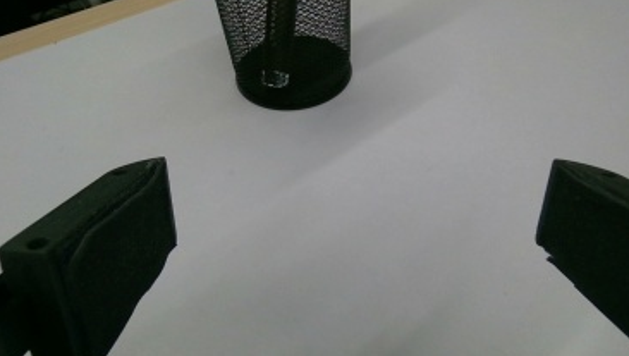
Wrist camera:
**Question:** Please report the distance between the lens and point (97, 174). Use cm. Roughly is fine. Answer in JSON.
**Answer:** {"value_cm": 22}

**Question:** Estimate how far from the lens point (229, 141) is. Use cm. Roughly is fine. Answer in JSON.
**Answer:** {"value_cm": 23}

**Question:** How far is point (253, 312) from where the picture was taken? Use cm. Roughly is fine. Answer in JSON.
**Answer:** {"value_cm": 16}

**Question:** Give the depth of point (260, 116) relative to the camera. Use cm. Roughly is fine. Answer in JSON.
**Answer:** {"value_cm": 24}

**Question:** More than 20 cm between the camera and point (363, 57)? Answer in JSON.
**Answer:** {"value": true}

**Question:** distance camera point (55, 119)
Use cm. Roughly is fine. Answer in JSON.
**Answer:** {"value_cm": 26}

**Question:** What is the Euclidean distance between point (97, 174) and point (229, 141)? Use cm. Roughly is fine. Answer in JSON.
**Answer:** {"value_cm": 8}

